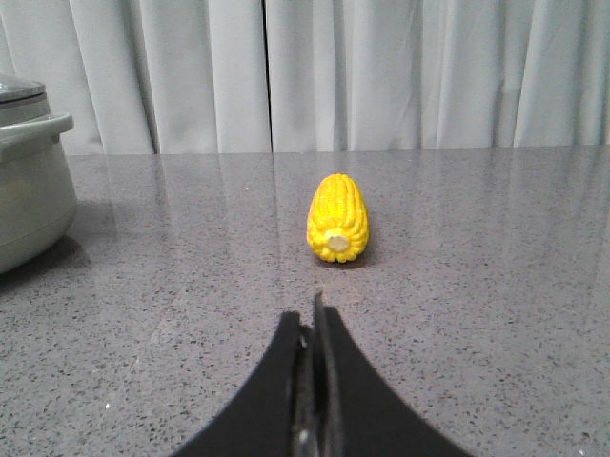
- the spot at x=569, y=131 vs the pot at x=30, y=180, which is further away
- the spot at x=569, y=131
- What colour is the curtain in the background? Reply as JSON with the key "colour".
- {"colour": "white"}
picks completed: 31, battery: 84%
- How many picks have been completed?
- 31 picks have been completed.
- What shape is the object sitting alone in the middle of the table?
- Long and rounded, slightly tapered
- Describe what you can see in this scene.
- A yellow toy-like corn cob lies on a speckled grey surface, with a rounded grey container partly in view at the left edge. Pale curtains hang behind the surface, and dark gripper fingers reach in from the bottom.
